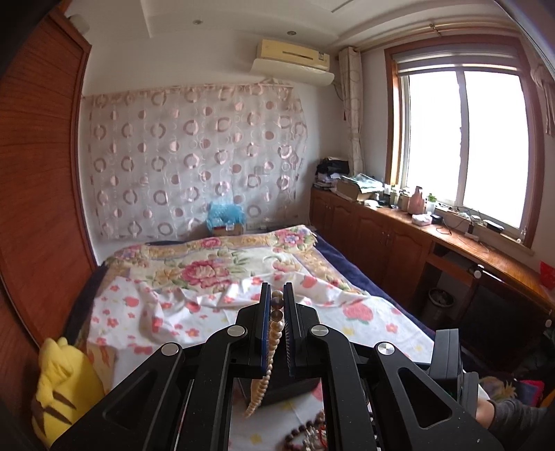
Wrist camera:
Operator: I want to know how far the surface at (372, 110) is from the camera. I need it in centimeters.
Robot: Close to 180.2 centimeters.
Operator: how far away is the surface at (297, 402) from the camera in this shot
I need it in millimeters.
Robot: Depth: 276 millimeters.
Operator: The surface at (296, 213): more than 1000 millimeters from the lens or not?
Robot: yes
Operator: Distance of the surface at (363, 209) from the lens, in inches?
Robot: The surface at (363, 209) sits about 66.9 inches away.
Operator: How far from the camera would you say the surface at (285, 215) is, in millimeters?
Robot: I'd say 2374 millimeters.
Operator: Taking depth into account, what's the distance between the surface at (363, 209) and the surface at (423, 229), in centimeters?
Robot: The distance is about 59.8 centimeters.
